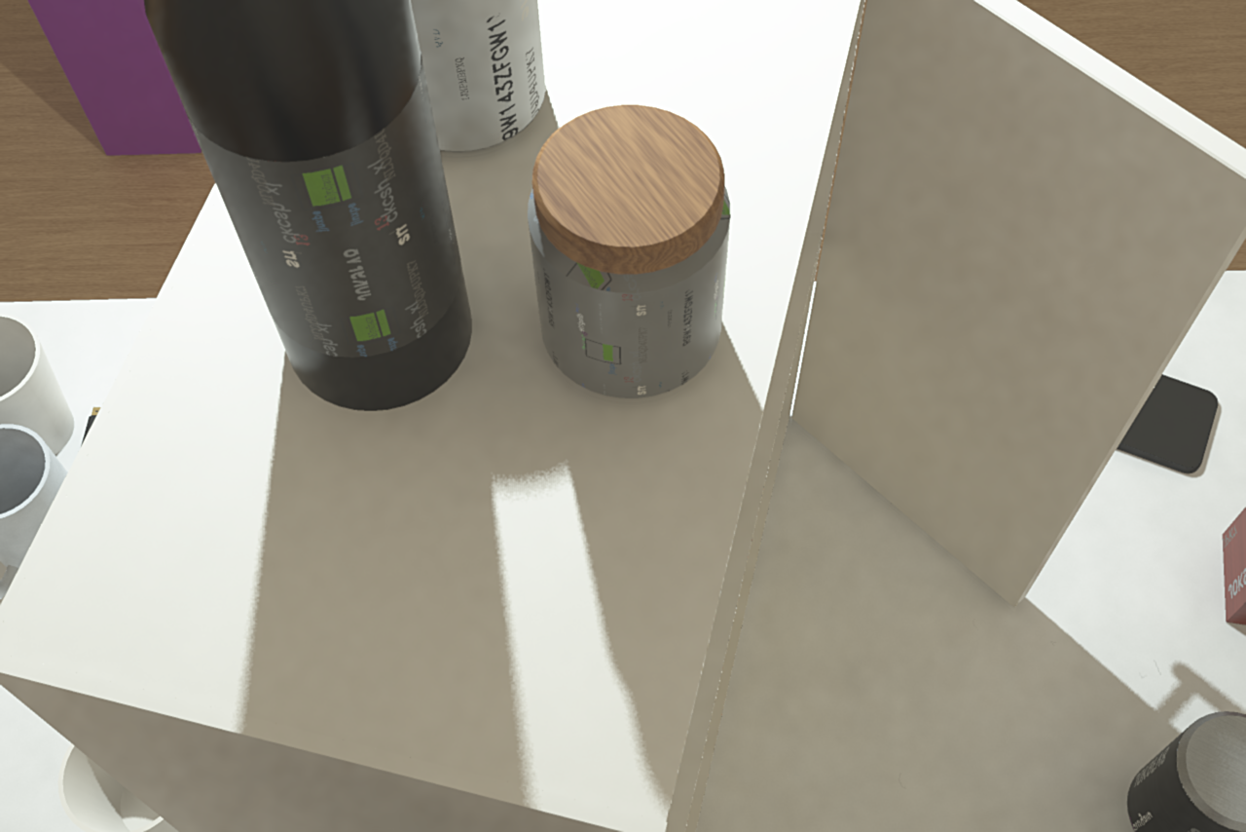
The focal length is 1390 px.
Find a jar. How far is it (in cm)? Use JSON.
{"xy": [630, 248], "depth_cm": 46.7}
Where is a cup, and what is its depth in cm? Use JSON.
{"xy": [36, 391], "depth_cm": 101.5}
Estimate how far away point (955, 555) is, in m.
1.027
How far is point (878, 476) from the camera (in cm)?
104.1
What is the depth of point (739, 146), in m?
0.615
